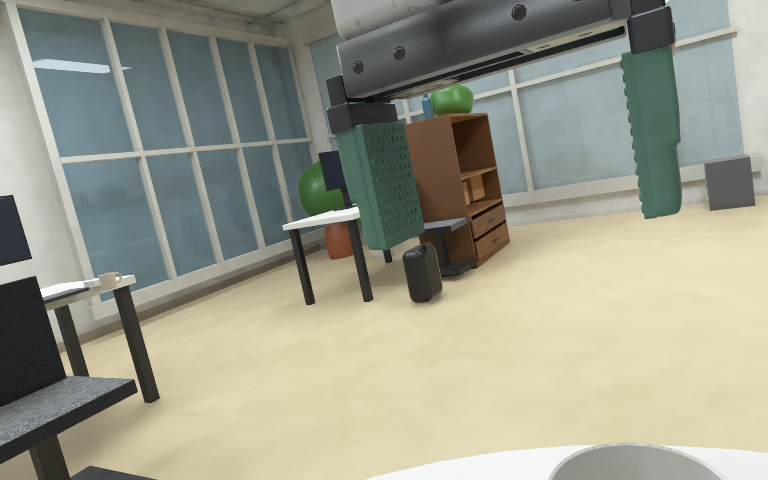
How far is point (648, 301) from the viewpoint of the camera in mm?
2854

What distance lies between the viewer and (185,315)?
200.94 inches

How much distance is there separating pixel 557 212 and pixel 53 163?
16.956ft

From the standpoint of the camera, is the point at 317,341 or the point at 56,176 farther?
the point at 56,176

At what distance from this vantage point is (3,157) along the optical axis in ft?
14.431

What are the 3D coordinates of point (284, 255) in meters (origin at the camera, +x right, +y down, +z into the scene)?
(-1.402, 0.218, 7.268)

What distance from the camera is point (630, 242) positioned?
4294 millimetres

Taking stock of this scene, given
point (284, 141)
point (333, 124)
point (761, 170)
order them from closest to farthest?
point (333, 124)
point (761, 170)
point (284, 141)

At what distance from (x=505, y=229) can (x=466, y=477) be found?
4.930 m

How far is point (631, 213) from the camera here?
5586 millimetres

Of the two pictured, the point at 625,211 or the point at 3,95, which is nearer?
the point at 3,95

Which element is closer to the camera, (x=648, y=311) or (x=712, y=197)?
(x=648, y=311)

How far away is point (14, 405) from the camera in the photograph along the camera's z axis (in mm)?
1822

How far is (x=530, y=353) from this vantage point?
249.0 cm

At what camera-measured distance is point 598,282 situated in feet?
11.111

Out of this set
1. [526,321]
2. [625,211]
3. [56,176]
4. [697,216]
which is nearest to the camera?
[526,321]

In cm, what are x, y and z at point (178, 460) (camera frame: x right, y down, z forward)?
(-85.7, 92.0, 215.2)

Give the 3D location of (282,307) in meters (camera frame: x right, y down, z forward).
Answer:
(-0.899, 0.598, 4.570)

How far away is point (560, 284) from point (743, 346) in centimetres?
143.1

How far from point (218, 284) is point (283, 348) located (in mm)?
3102

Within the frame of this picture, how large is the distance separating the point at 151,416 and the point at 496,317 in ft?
6.532

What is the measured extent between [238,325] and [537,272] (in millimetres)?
2436

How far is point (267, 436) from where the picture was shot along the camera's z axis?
2.201 metres
